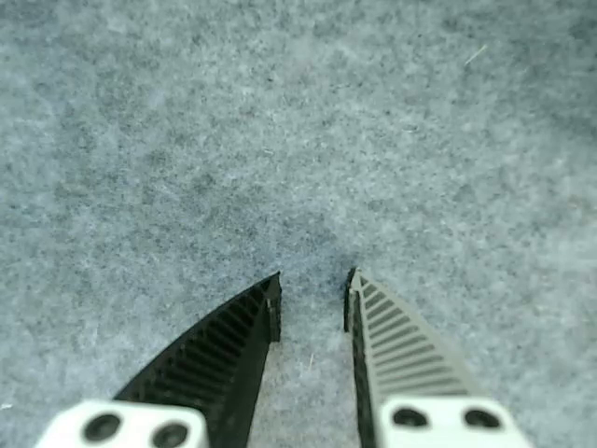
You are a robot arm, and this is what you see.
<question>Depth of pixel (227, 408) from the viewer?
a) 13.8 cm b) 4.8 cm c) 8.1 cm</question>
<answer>c</answer>
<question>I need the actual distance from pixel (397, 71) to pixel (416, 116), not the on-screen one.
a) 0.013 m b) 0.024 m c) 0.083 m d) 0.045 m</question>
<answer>a</answer>
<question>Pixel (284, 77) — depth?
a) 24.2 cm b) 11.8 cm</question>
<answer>b</answer>
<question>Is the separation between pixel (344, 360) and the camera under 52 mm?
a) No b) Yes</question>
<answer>a</answer>
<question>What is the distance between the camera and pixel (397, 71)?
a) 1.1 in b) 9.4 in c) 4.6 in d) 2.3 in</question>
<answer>c</answer>
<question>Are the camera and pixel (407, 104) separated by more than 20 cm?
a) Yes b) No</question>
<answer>b</answer>
